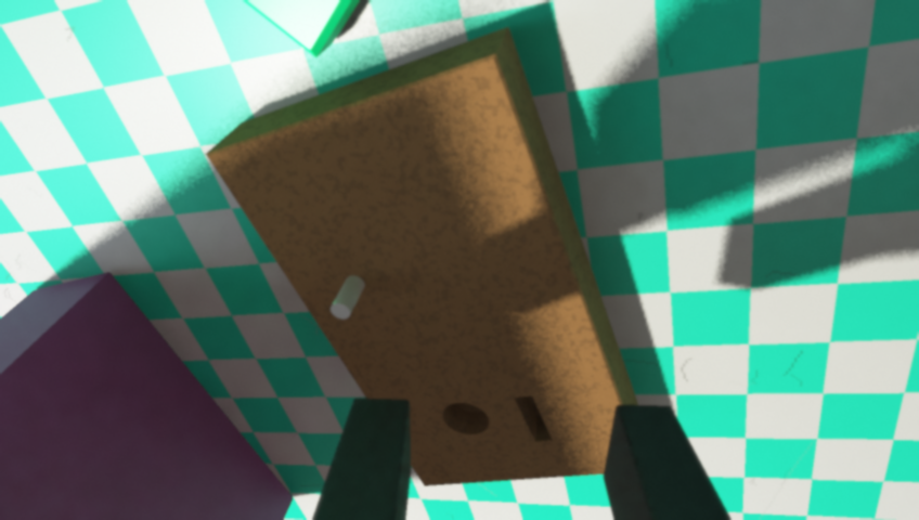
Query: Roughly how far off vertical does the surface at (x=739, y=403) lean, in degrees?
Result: 90
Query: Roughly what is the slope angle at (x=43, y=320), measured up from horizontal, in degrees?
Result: 90
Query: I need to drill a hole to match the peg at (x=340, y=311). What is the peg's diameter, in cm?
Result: 0.4
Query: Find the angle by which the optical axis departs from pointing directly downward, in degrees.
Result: 38
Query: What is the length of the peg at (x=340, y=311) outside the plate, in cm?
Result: 1.0
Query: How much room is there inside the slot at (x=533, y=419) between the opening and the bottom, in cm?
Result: 0.8
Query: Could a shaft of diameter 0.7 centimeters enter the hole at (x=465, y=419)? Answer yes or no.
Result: yes
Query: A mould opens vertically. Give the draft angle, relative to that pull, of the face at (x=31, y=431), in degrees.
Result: 0
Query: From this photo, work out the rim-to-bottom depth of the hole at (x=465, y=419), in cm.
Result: 0.7
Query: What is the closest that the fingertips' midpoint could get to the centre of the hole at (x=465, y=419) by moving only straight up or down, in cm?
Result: 3.9
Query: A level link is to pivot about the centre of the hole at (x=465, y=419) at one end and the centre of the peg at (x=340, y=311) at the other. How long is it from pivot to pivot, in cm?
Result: 4.8
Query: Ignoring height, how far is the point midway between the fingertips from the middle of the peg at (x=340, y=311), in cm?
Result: 3.9
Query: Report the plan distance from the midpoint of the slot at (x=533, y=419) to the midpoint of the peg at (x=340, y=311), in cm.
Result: 5.6
